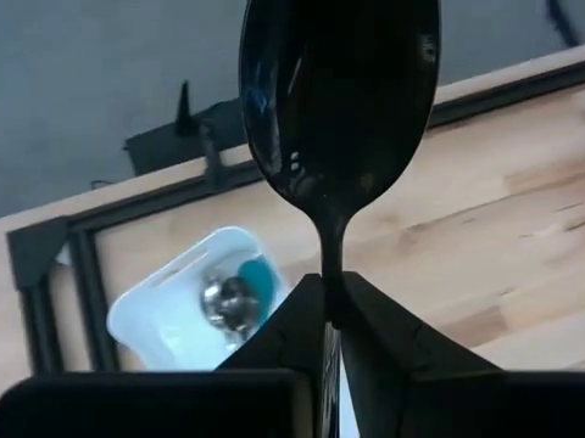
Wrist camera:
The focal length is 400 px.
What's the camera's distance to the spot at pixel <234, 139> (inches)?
17.2 in
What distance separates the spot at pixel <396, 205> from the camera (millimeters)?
415 mm
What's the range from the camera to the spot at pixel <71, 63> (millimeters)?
1450 mm
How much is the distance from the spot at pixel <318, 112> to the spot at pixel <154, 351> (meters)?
0.323 m
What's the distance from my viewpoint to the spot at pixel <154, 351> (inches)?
13.9 in
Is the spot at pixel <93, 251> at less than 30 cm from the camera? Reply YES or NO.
NO
